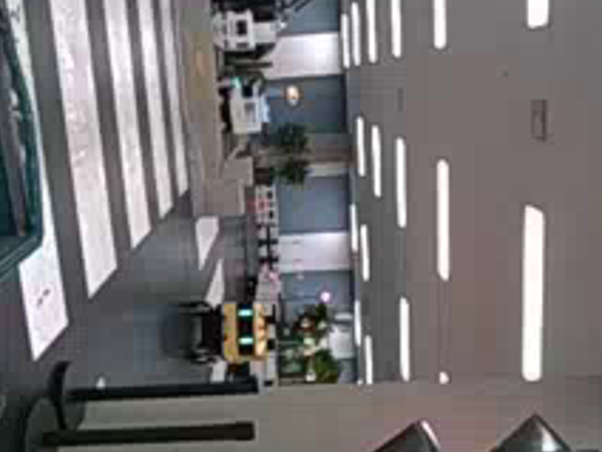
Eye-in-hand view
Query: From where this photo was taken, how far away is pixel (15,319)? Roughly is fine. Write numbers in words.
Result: two hundred twenty-eight centimetres
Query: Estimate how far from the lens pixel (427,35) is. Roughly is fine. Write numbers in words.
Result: six hundred eighty centimetres
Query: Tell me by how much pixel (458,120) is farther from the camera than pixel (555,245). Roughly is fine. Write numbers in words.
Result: one hundred eighty-six centimetres
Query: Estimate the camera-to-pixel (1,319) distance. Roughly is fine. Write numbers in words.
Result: two hundred eighteen centimetres
